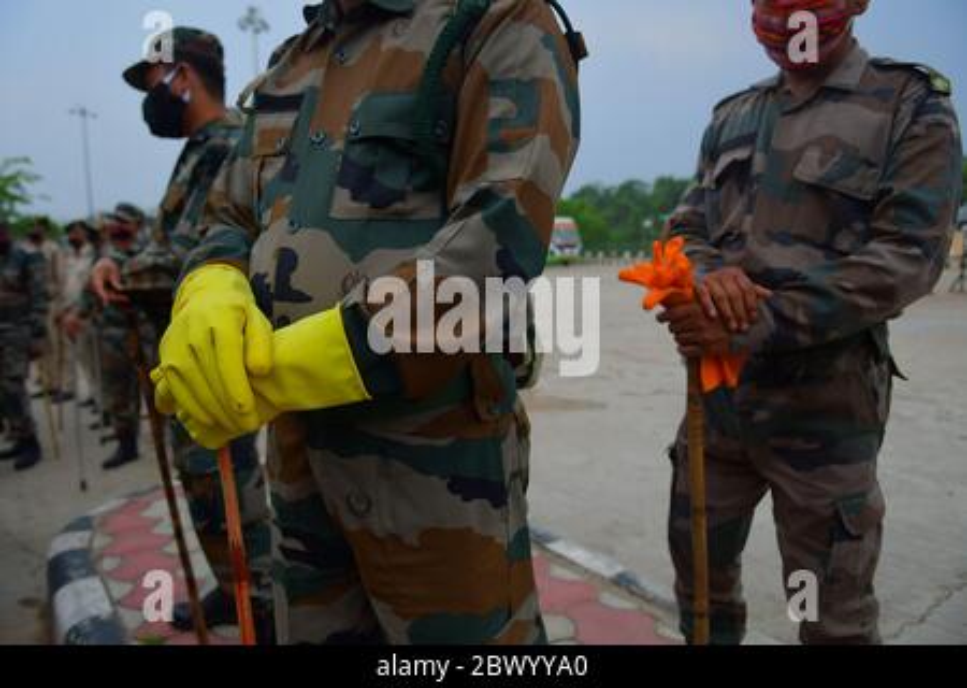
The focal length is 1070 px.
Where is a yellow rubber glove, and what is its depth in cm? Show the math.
Pixel: (213, 353)
Endpoints: (215, 446), (220, 265)
Size in the image = sqrt((220 - 215)**2 + (446 - 265)**2) = 181 px
True size ~ 27.6 cm
Depth = focal length * true size / size in the image = 1070 * 27.6 / 181 = 163.2 cm
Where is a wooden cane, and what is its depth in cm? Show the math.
Pixel: (166, 478)
Endpoints: (132, 310), (205, 641)
Size in the image = sqrt((205 - 132)**2 + (641 - 310)**2) = 339 px
True size ~ 80.1 cm
Depth = focal length * true size / size in the image = 1070 * 80.1 / 339 = 252.8 cm
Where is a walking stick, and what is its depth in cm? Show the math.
Pixel: (701, 379)
Endpoints: (671, 241), (710, 637)
Size in the image = sqrt((710 - 671)**2 + (637 - 241)**2) = 398 px
True size ~ 69.3 cm
Depth = focal length * true size / size in the image = 1070 * 69.3 / 398 = 186.3 cm
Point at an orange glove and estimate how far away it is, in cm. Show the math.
Pixel: (677, 291)
Endpoints: (654, 246), (729, 385)
Size in the image = sqrt((729 - 654)**2 + (385 - 246)**2) = 158 px
True size ~ 27.5 cm
Depth = focal length * true size / size in the image = 1070 * 27.5 / 158 = 186.2 cm
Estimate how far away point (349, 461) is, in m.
1.79
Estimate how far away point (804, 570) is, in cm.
215.3
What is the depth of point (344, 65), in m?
1.84
